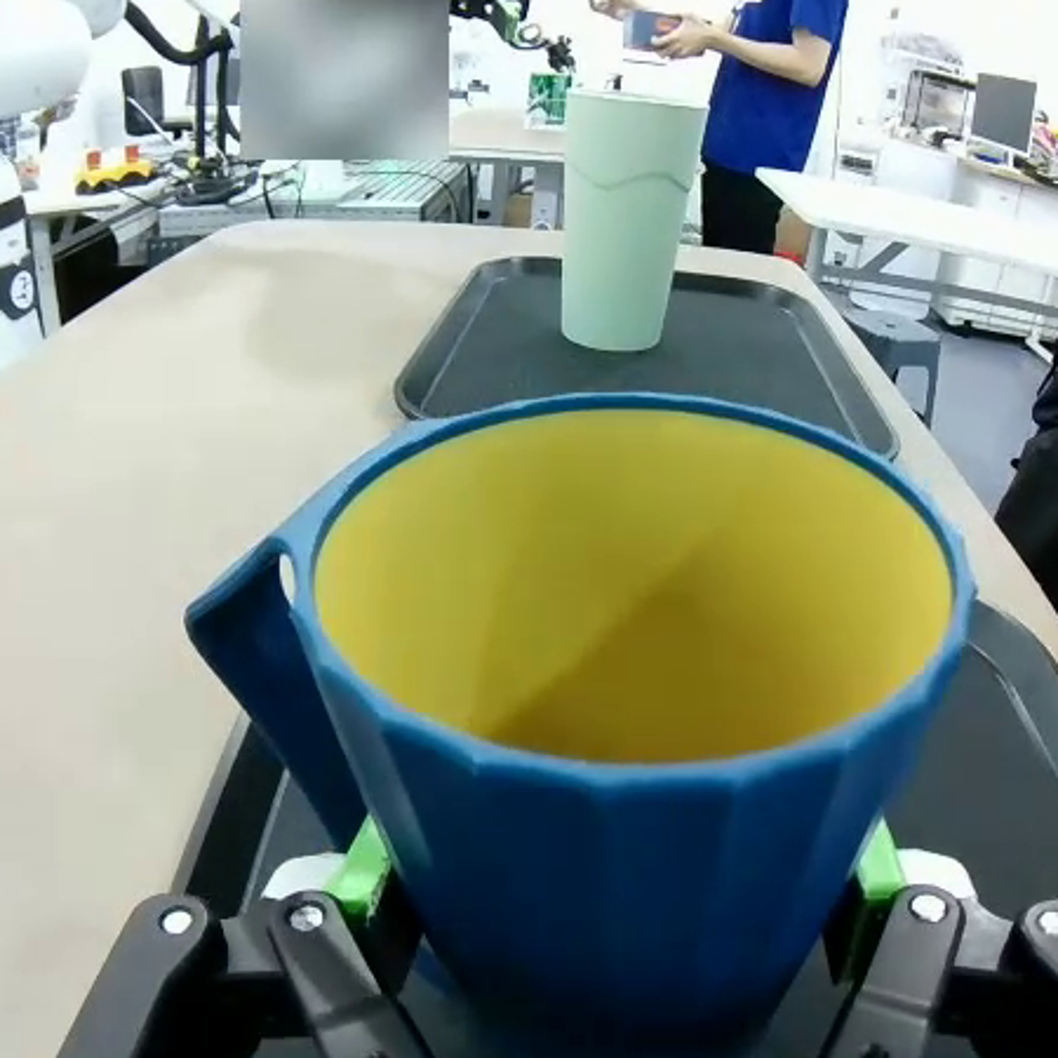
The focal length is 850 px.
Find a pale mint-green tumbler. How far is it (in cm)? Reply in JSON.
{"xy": [631, 146], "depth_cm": 45.2}
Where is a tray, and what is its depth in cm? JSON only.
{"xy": [746, 342], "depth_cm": 57.1}
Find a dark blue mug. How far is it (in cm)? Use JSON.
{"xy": [614, 647], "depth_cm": 13.7}
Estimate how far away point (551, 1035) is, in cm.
10.0
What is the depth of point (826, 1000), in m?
0.18
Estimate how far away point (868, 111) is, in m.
4.31
